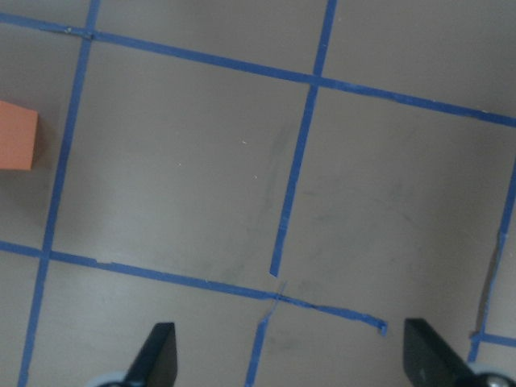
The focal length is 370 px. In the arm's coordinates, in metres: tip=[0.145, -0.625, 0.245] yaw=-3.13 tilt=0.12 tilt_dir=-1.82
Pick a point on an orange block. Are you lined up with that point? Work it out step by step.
Orange block: pixel (18, 121)
Going straight down, the gripper lands at: (266, 250)
Gap right in the picture ≈ -0.243 m
Gap up in the picture ≈ 0.139 m
Picture right, in the arm's axes = (cos(yaw), sin(yaw)) = (cos(-3.13), sin(-3.13)) = (-1.000, -0.012)
Picture up, in the arm's axes = (-sin(yaw), cos(yaw)) = (0.012, -1.000)
Move = gap right · picture right + gap up · picture up = -0.243 · (-1.000, -0.012) + 0.139 · (0.012, -1.000) = (0.245, -0.136) m
Goal = tip + move = (0.145, -0.625) + (0.245, -0.136) = (0.390, -0.761) m
Distance to move = √(0.245² + (-0.136)²) = 0.280 m
Lined up (within 0.02 m)? 0.280 ≥ 0.02, so no
